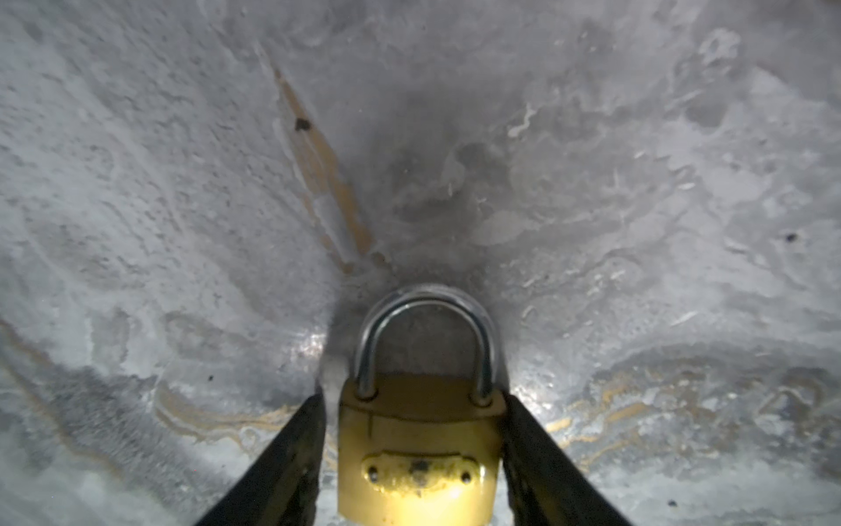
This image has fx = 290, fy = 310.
the silver shackle located at [410, 296] relative offset (hand frame) (inches; count left and up and forward as positive) ... (+0.0, +1.5, +0.3)
the brass padlock located at [418, 424] distance from lens (inches) ... 3.0
